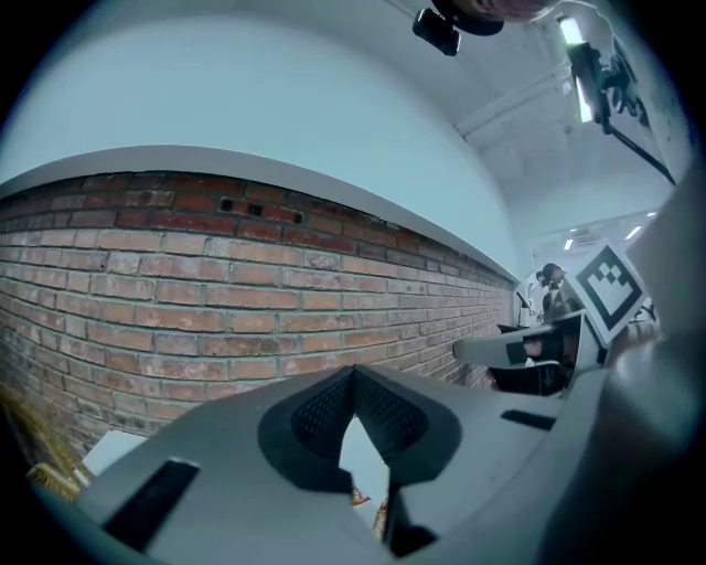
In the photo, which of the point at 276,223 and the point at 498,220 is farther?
the point at 498,220

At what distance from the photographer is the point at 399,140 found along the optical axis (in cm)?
52.2

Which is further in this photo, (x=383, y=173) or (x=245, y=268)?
(x=383, y=173)

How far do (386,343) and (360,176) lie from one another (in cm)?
53.5

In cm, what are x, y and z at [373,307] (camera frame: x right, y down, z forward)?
(7.1, 7.8, 55.1)

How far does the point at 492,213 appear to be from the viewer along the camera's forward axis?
1.128 metres

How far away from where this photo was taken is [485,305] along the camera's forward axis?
1.170 m

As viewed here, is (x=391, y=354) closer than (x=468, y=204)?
Yes

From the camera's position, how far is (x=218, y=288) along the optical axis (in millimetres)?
330

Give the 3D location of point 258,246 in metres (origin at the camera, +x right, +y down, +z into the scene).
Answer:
(-0.237, -0.095, 0.387)

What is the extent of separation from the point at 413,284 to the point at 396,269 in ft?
0.353

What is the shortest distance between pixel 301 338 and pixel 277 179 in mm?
410

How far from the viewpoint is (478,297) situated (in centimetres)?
107.5

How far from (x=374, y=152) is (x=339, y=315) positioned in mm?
511

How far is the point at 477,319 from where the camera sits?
3.402 feet

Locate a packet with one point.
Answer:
(359,500)

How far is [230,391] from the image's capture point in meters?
0.309

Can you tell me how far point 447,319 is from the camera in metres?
0.797
